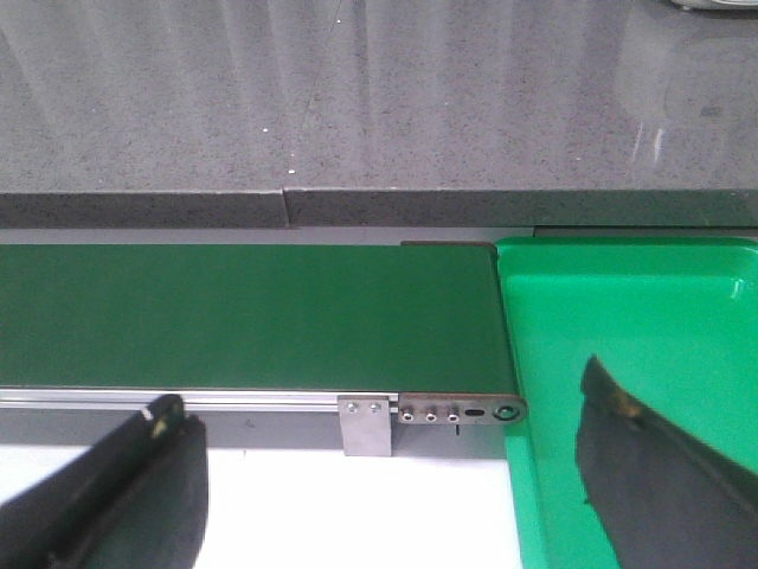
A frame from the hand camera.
would 100 mm of forward travel leave the gripper short of the small metal bracket located at 364,415
Yes or no? Answer: Yes
How far must the arm move sideways so the gripper is aligned with the small metal bracket located at 364,415? (Unit: mm) Answer: Left: 12 mm
